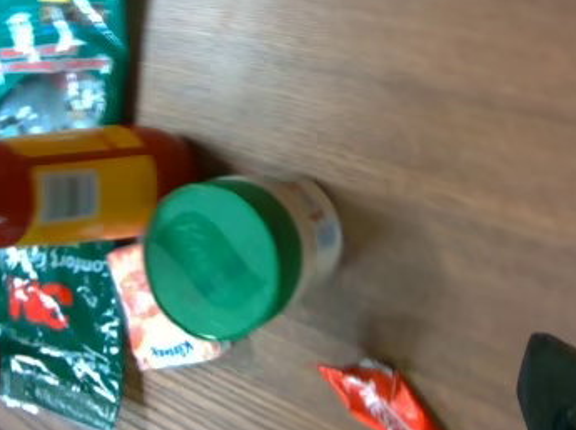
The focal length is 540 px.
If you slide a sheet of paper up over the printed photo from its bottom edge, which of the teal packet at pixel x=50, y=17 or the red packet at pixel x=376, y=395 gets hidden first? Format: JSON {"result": "the red packet"}
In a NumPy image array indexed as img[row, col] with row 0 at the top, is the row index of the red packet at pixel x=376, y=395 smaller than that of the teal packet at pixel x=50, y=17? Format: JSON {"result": "no"}
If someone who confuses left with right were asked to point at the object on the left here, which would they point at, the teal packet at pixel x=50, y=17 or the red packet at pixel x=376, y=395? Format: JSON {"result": "the red packet"}
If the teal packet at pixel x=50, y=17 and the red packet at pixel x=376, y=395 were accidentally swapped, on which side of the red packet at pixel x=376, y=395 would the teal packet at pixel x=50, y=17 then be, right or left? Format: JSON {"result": "right"}
